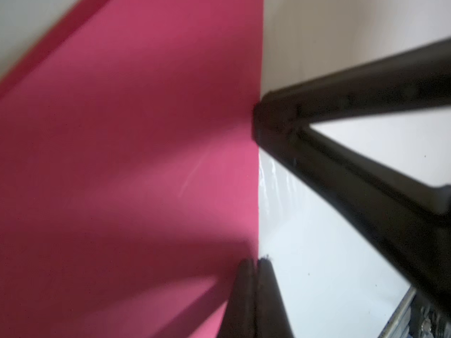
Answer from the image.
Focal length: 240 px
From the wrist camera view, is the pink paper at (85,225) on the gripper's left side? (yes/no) yes
